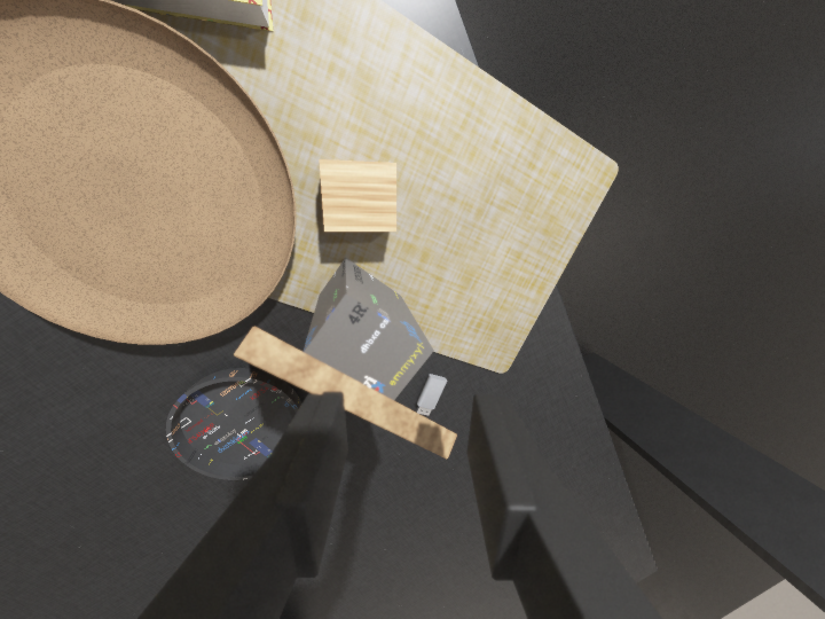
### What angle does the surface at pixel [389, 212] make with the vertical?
90 deg

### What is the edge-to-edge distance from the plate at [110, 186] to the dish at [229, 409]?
3.8 cm

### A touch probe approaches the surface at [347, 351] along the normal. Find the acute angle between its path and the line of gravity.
0 deg

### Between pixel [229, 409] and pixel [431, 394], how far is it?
18.6 cm

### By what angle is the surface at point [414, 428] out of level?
28 deg

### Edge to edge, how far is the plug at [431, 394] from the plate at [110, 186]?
16.4 cm

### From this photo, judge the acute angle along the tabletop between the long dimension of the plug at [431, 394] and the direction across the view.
68 deg

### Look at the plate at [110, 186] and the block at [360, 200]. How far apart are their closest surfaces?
1.9 cm

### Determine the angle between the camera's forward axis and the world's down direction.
22 deg

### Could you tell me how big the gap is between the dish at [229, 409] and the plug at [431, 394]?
10.9 cm

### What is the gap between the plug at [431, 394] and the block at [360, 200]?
14.7 cm

